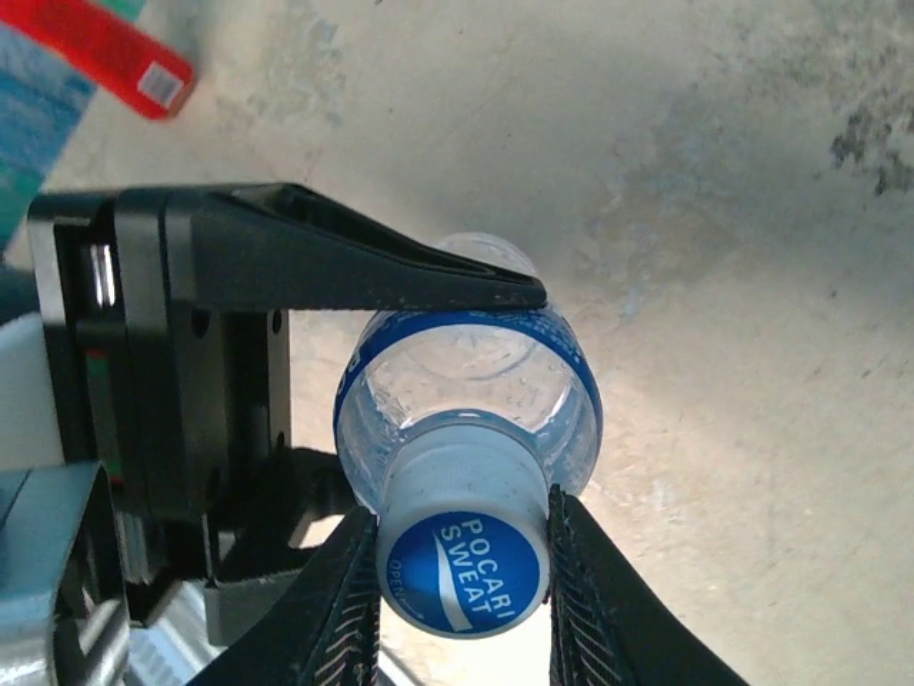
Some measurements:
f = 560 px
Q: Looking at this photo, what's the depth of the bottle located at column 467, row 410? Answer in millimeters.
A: Approximately 113 mm.
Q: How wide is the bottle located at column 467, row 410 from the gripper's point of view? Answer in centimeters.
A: Approximately 5.6 cm.
